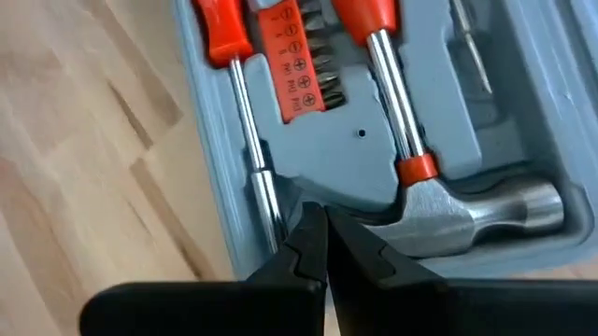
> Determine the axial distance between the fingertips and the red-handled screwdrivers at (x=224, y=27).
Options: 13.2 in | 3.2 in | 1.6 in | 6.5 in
1.6 in
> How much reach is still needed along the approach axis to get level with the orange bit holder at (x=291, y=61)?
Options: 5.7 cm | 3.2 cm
3.2 cm
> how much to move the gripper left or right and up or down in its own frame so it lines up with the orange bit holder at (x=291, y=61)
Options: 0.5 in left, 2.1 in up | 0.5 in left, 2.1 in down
0.5 in left, 2.1 in up
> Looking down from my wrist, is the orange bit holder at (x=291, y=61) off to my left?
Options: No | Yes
Yes
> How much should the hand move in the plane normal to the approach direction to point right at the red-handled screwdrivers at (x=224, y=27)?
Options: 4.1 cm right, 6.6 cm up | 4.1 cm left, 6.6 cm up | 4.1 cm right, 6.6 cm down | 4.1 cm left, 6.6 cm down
4.1 cm left, 6.6 cm up
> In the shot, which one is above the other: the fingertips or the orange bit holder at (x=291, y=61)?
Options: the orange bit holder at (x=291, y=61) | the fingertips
the orange bit holder at (x=291, y=61)
